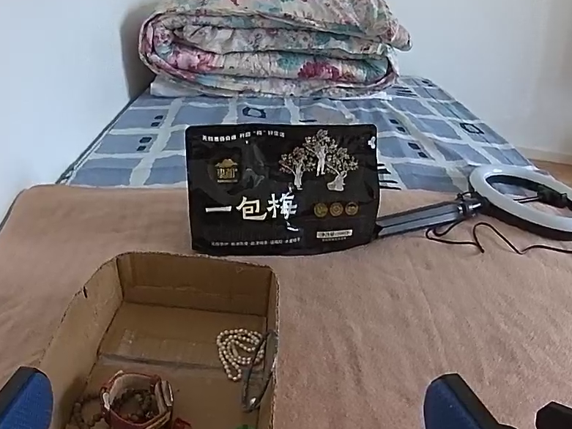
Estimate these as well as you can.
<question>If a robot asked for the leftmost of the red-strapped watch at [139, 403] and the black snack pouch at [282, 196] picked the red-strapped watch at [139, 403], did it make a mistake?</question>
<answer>no</answer>
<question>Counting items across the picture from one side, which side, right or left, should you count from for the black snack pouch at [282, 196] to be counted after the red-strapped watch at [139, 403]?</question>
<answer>left</answer>
